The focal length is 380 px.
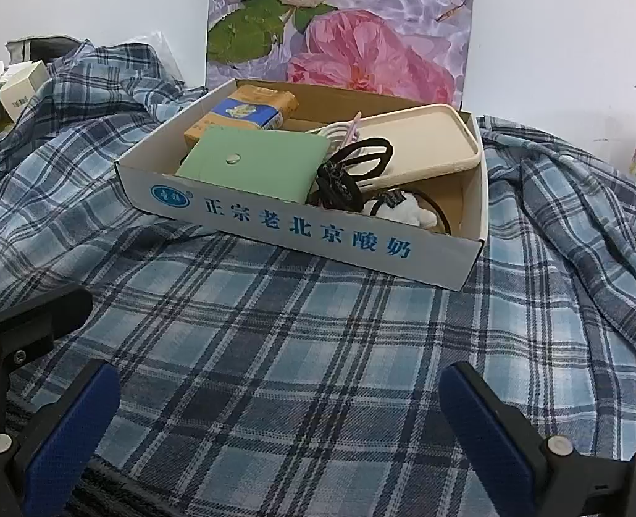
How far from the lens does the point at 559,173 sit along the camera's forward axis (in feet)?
0.83

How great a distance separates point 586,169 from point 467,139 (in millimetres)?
119

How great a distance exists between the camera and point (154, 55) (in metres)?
0.42

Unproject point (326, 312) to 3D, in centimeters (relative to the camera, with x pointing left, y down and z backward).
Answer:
(-0.5, 2.8, -19.7)

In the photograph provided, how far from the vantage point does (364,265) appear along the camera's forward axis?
220 millimetres

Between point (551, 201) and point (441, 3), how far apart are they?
215mm

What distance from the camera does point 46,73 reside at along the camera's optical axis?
0.37 m

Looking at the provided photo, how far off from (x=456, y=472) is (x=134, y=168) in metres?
0.25

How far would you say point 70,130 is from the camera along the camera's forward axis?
0.31 m

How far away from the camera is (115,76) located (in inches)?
15.28

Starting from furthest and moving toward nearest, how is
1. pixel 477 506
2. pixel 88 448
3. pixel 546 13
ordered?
pixel 546 13 > pixel 477 506 > pixel 88 448

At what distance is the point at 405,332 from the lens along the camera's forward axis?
0.621 feet

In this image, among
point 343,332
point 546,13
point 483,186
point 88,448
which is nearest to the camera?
point 88,448

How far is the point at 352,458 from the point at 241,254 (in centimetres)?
13.6

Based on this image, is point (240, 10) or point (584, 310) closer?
point (584, 310)

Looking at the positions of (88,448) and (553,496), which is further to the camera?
(88,448)

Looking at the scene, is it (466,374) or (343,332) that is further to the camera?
(343,332)

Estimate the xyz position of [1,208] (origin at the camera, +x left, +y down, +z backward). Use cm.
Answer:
(29.7, -4.7, -26.5)

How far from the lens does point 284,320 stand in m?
0.19

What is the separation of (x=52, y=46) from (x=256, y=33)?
387mm

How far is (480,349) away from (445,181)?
156 millimetres

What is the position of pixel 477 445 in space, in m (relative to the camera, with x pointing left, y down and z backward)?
(-0.042, 0.047, -0.082)

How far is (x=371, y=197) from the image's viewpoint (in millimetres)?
242
